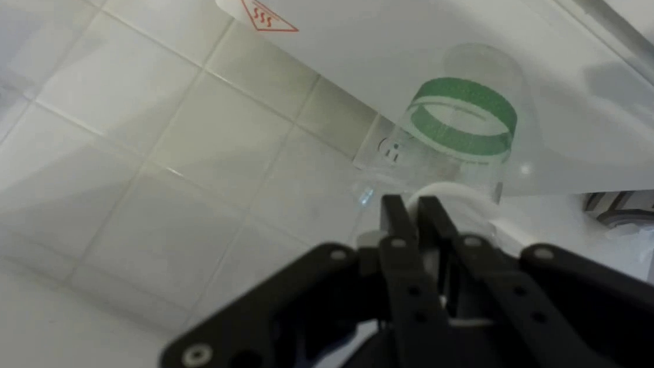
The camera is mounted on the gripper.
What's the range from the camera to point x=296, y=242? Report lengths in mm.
462
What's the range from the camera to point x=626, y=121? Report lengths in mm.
252
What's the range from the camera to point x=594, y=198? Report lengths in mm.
561
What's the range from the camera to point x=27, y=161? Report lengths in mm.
402
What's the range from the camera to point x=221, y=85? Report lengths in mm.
456
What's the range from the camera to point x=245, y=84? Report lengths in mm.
463
